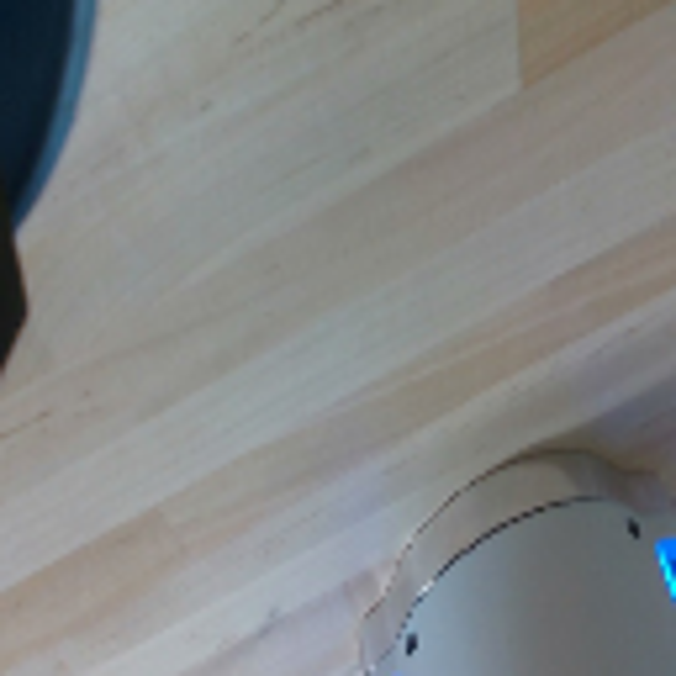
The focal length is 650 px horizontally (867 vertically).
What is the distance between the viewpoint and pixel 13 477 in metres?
0.25

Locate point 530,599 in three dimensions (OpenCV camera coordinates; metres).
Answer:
(0.089, 0.091, 0.305)

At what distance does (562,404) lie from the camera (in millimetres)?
306

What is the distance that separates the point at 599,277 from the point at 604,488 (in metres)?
0.11

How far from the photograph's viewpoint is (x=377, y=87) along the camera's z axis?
19.3 centimetres

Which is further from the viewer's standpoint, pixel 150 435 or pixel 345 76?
pixel 150 435

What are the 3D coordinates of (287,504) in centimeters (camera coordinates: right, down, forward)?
(-2.4, 5.8, 30.2)

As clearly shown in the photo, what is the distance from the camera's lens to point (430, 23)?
18.6 cm

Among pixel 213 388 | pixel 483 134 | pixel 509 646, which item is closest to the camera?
pixel 483 134

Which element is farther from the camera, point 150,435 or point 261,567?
point 261,567

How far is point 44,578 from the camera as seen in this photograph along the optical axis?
0.29 m

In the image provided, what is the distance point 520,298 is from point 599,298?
0.04 metres

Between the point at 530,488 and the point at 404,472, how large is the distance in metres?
0.06

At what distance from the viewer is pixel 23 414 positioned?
0.23 meters

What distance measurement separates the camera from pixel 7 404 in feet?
0.76

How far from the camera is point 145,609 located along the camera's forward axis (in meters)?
0.33

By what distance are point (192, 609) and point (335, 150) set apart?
213mm

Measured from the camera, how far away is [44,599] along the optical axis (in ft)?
0.99

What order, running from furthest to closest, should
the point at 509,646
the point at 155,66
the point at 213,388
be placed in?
the point at 509,646, the point at 213,388, the point at 155,66

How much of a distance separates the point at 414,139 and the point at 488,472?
6.36 inches

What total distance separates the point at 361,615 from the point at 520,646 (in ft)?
0.35

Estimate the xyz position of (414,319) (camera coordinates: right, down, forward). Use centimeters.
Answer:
(2.9, -0.5, 25.2)
